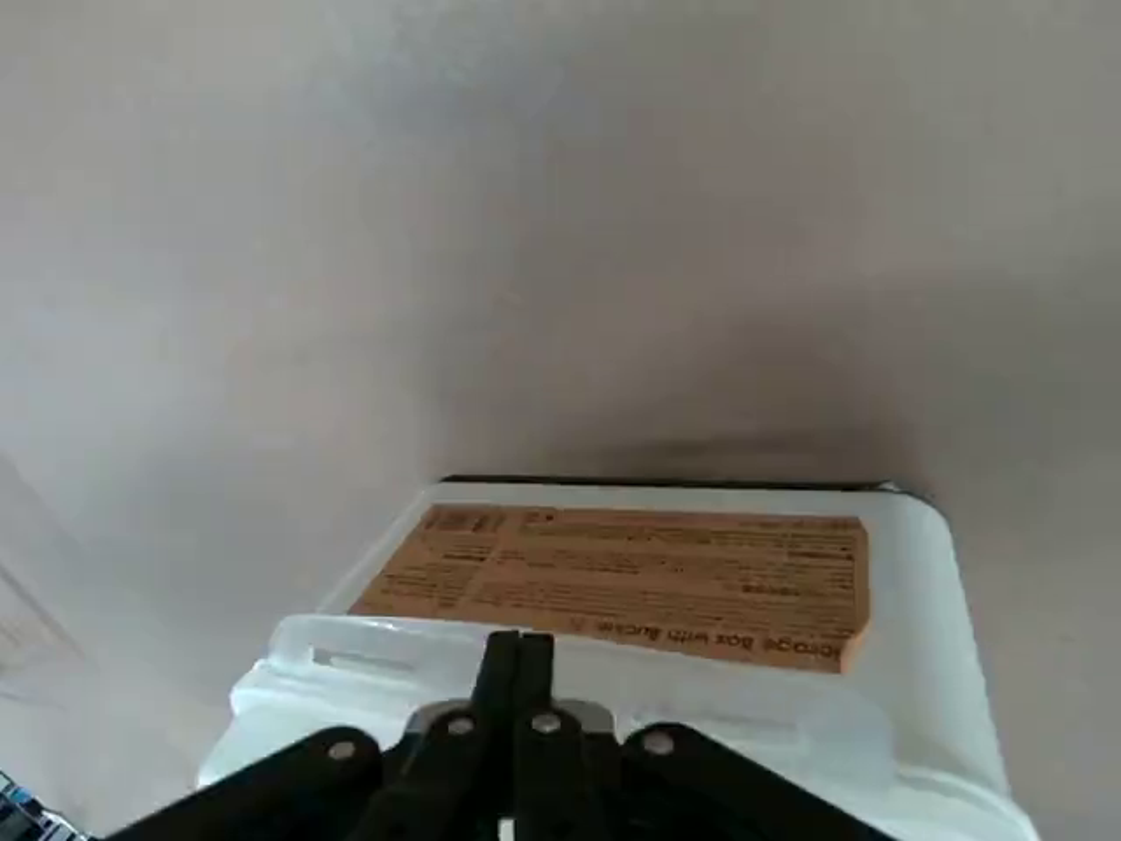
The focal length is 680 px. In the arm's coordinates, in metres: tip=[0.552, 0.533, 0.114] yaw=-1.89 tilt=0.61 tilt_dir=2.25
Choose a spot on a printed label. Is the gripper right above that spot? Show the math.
Printed label: at (647, 579)
Going straight down, the gripper lands at: (644, 415)
Gap right in the image ~ 0.017 m
Gap up in the image ~ -0.017 m
Image right, in the arm's axes = (cos(yaw), sin(yaw)) = (cos(-1.89), sin(-1.89)) = (-0.314, -0.949)
Image up, in the arm's axes = (-sin(yaw), cos(yaw)) = (0.949, -0.314)
Move = gap right * image right + gap up * image up = 0.017 * (-0.314, -0.949) + (-0.017) * (0.949, -0.314) = (-0.021, -0.011) m
Goal = tip + move = (0.552, 0.533) + (-0.021, -0.011) = (0.531, 0.522) m
Length of the move = sqrt((-0.021)**2 + (-0.011)**2) = 0.024 m
Lined up (within 0.02 m)? 0.024 >= 0.02, so no
